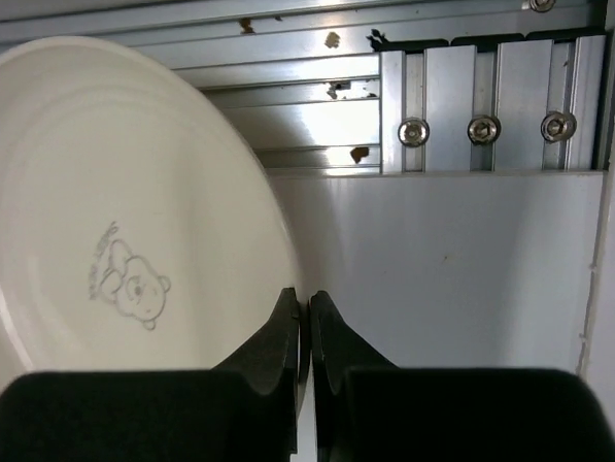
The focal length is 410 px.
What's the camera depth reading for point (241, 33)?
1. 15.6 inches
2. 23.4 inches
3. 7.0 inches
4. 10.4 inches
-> 3
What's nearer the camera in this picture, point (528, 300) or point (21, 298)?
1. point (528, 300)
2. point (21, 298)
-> 1
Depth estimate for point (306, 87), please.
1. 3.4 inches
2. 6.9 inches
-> 2
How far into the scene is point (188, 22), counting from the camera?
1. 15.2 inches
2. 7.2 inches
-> 2
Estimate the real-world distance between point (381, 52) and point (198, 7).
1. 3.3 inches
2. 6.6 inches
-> 1
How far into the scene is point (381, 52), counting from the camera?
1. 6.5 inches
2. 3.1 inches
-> 1
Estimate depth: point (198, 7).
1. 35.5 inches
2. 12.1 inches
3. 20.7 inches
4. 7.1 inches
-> 4
